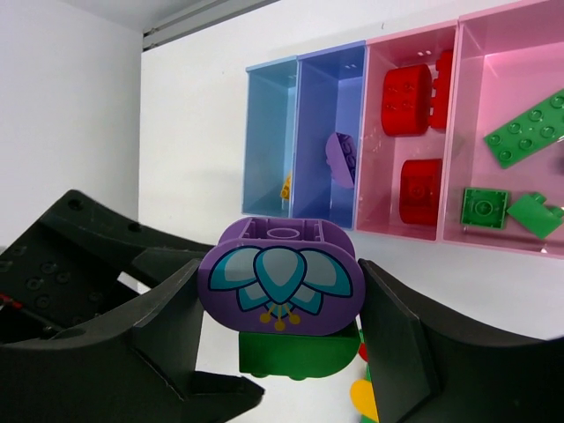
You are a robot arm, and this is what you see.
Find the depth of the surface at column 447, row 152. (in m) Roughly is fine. Around 0.26 m.
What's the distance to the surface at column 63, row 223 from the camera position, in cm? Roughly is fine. Around 17 cm.
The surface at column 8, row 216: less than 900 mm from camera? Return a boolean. True
